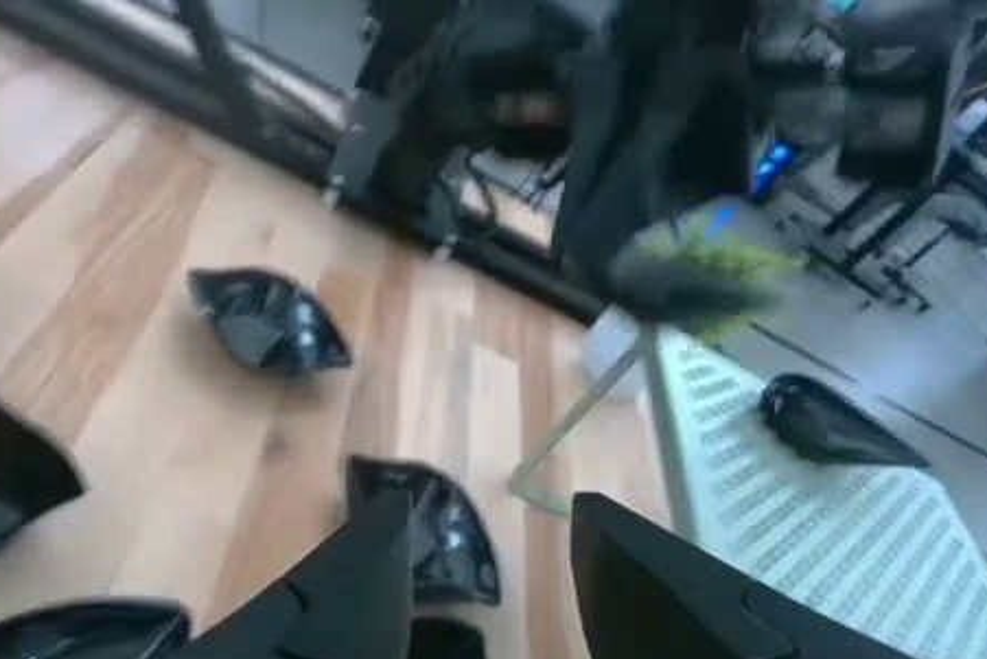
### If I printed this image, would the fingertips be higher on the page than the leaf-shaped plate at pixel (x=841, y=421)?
no

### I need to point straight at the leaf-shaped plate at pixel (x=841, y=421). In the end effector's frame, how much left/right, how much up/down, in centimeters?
right 21.2 cm and down 8.9 cm

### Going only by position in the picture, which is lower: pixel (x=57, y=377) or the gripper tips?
the gripper tips

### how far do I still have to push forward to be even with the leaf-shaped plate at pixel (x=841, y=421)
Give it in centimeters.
around 25.5 cm

